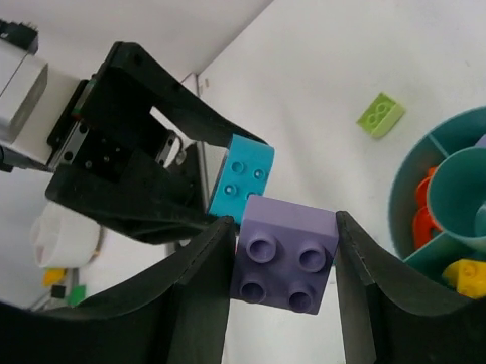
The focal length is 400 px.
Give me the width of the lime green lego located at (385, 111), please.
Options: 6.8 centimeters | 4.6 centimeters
4.6 centimeters
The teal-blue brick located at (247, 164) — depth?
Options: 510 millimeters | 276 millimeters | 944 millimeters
276 millimeters
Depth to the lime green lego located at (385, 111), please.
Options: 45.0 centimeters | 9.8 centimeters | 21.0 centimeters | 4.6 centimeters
45.0 centimeters
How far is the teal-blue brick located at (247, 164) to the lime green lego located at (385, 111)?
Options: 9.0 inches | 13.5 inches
9.0 inches
